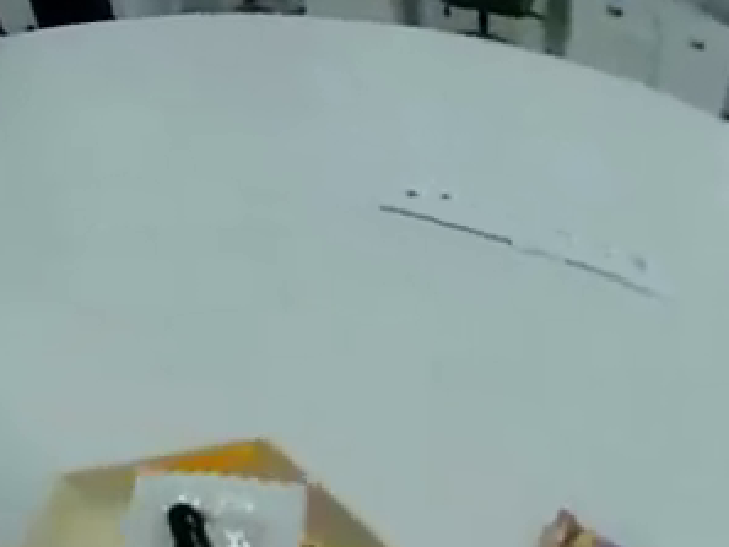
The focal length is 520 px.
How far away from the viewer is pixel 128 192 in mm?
465

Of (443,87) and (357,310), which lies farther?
(443,87)

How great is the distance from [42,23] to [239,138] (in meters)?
2.456

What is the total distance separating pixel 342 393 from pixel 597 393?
0.182 meters

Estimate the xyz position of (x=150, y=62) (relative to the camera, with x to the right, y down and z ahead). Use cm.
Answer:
(-32.7, -36.3, 76.0)

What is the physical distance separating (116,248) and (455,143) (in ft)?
1.218

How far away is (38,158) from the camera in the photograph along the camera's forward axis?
0.527m

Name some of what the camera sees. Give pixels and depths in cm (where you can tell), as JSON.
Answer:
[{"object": "clear-wrapped snack", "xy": [236, 513]}, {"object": "thin strip", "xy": [470, 229], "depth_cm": 44.7}]

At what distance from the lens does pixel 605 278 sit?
418 millimetres

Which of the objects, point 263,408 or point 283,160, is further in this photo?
point 283,160

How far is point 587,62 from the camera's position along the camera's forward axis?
76.89 inches

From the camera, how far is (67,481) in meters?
0.217

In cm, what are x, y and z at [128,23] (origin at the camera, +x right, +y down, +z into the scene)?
(-48.1, -59.0, 99.0)

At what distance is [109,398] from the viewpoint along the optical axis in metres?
0.293

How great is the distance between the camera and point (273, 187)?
0.475 meters

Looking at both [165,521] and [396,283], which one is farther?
[396,283]

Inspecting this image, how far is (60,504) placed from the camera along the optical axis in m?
0.211

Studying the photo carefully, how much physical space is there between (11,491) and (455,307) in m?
0.325
